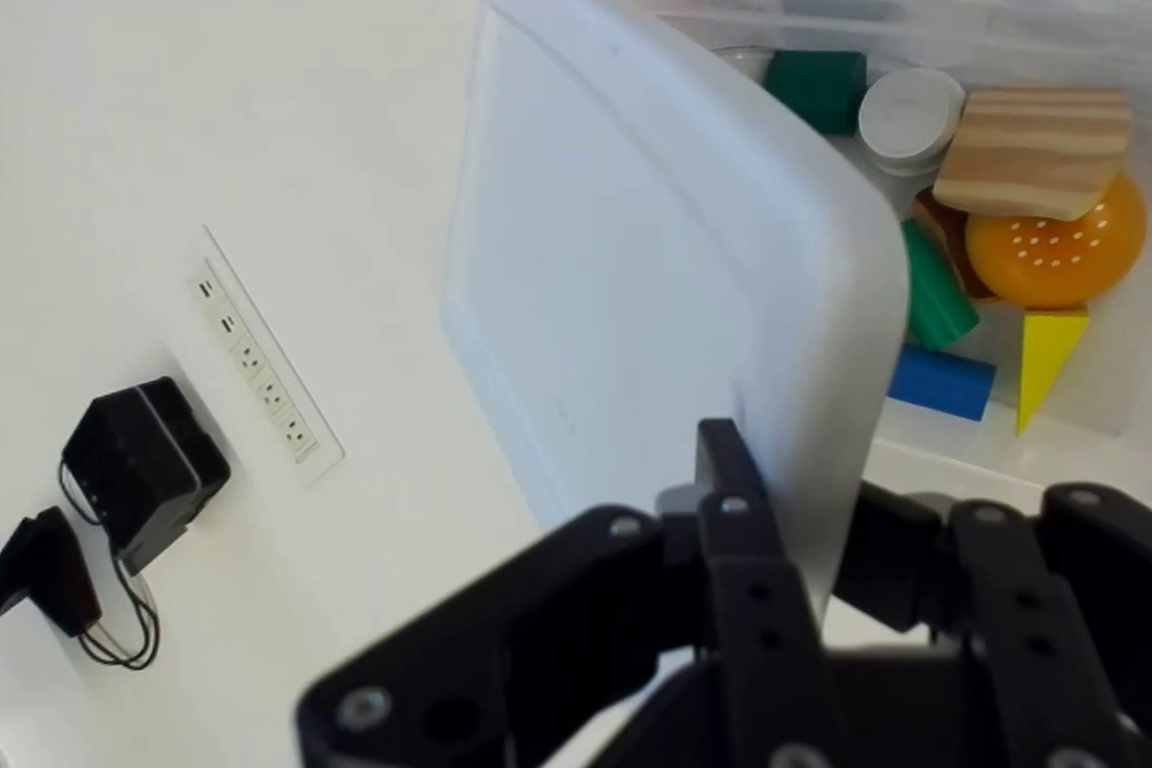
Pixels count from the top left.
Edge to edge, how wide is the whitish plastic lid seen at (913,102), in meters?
0.043
